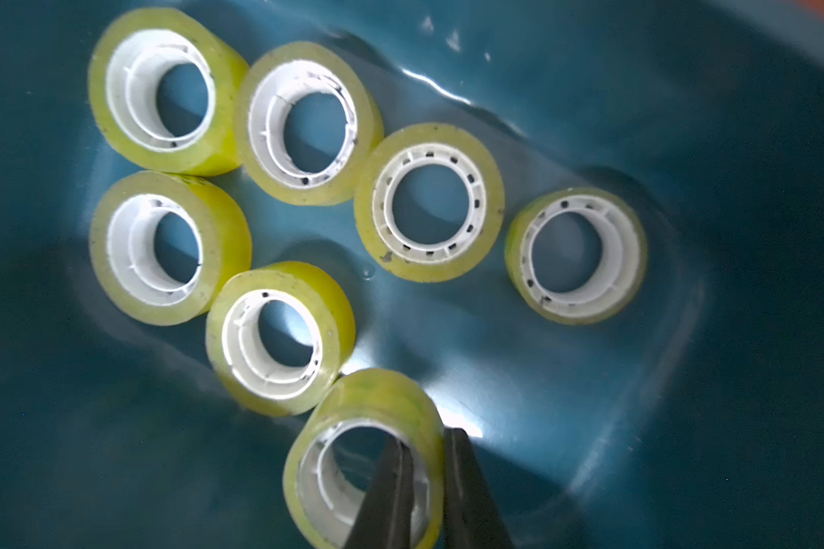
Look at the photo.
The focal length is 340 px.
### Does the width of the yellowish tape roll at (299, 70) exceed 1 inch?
Yes.

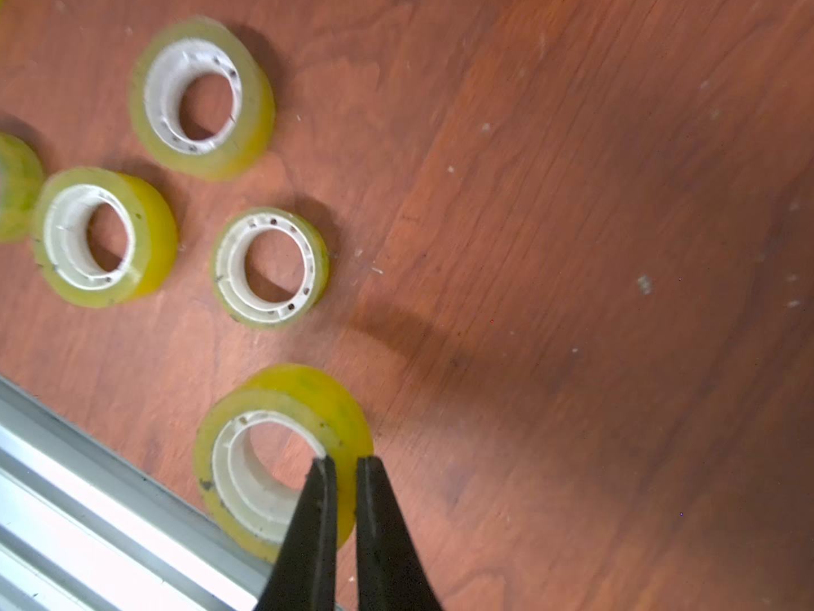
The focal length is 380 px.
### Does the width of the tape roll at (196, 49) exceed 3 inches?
No.

